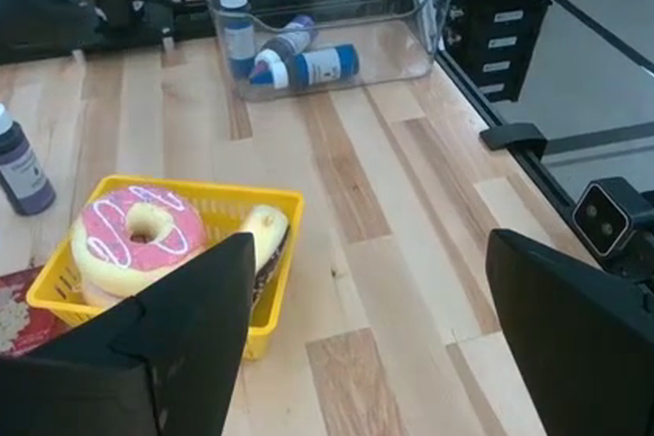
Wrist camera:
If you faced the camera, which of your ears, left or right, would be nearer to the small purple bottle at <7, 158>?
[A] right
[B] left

A

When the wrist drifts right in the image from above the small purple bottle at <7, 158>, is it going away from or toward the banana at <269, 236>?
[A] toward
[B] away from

A

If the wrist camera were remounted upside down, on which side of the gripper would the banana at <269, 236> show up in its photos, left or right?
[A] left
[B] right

B

